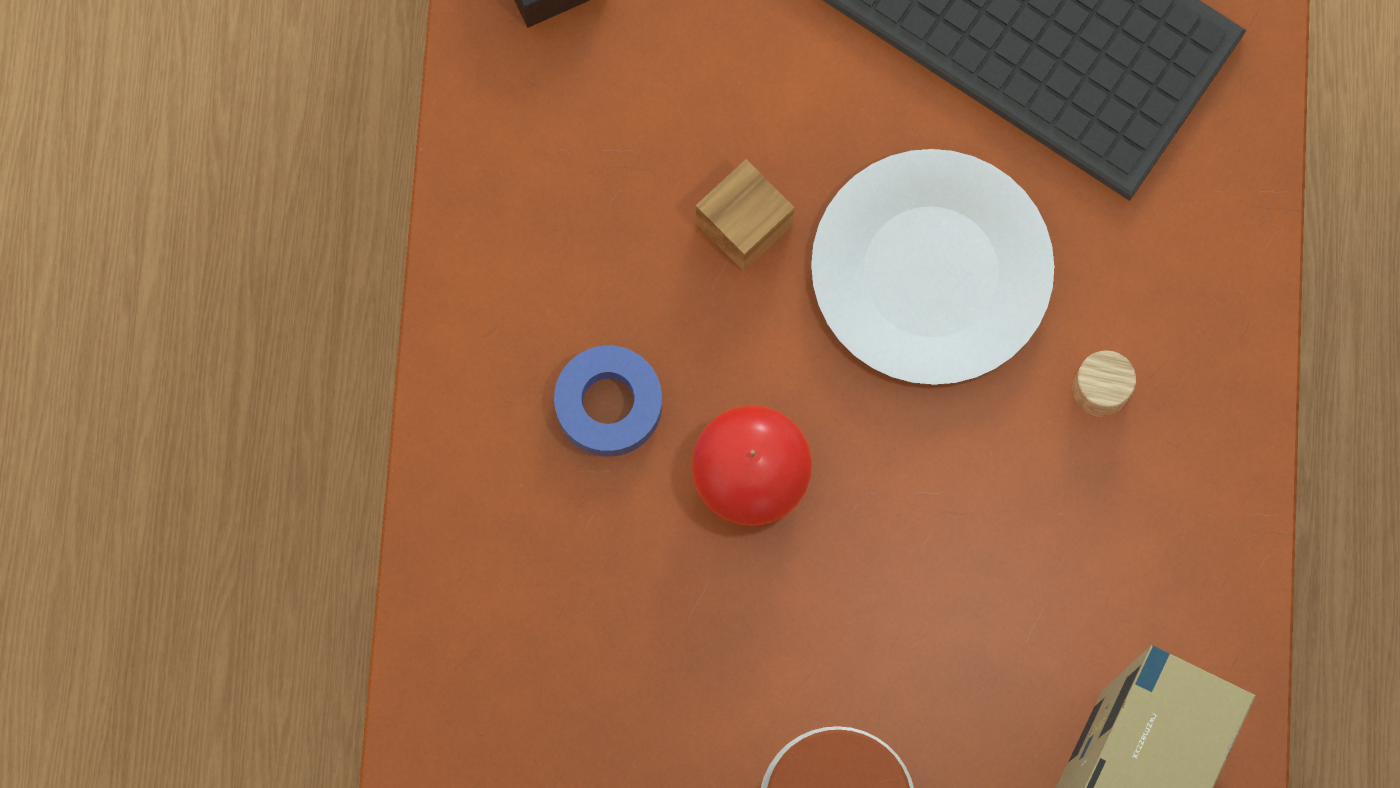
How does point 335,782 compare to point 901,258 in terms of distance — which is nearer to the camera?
point 901,258

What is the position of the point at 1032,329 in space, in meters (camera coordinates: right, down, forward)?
(0.201, -0.039, 1.863)

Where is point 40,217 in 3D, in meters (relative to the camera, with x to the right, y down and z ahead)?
(-0.554, -0.148, 2.584)

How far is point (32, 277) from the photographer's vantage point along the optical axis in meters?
2.573

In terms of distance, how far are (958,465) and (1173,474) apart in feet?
0.427

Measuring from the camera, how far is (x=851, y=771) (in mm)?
1713

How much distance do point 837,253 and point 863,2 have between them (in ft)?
0.529

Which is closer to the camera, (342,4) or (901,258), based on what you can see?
(901,258)

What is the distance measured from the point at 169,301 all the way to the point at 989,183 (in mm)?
924

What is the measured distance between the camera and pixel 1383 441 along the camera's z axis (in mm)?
2539

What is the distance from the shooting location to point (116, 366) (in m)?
2.557

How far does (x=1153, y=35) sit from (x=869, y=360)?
27.3cm

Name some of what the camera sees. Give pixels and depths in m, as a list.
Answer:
- cylinder (1104,383): 1.844 m

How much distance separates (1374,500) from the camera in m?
2.529

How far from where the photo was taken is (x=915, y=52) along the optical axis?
1905mm

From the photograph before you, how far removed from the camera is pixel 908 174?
6.195 feet

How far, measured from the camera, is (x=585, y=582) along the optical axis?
6.071ft

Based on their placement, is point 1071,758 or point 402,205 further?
point 402,205
